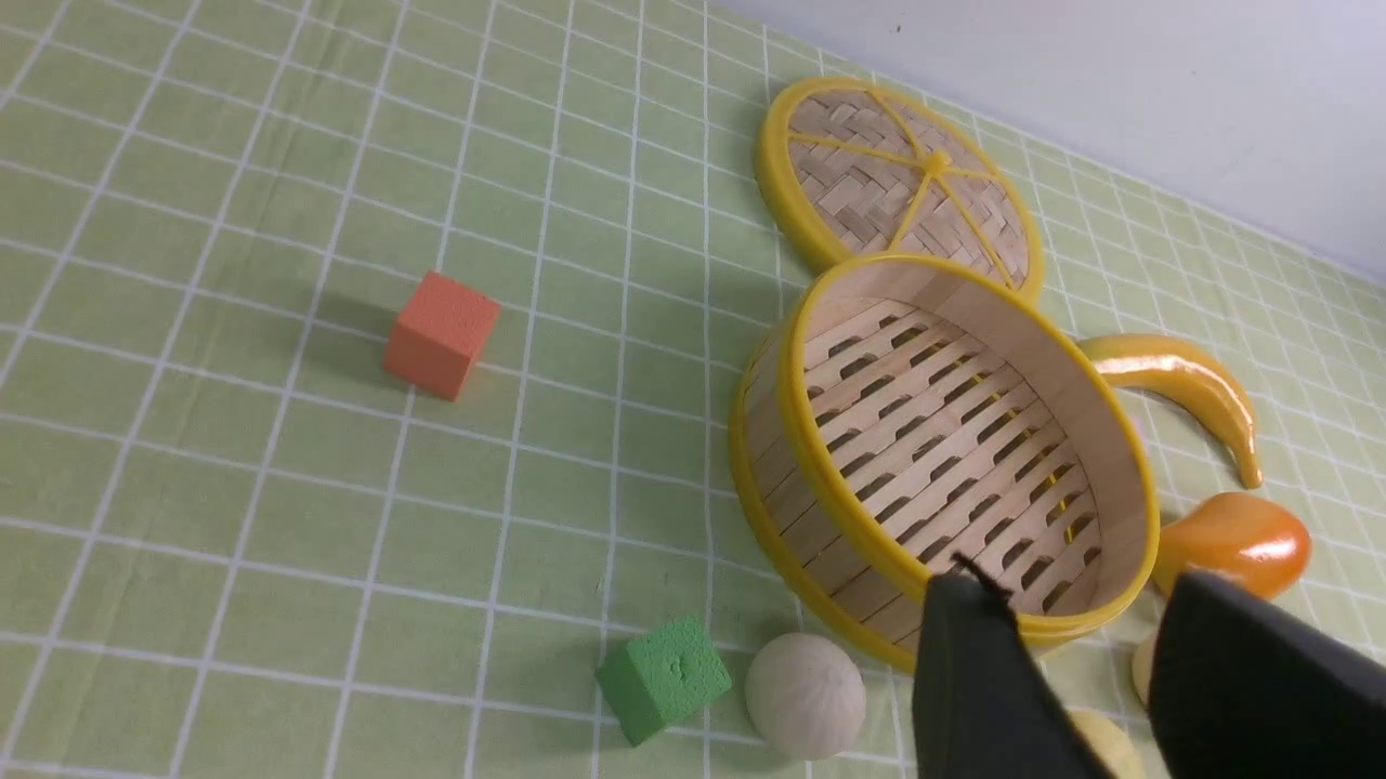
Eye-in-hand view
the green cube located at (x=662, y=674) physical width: 2 inches
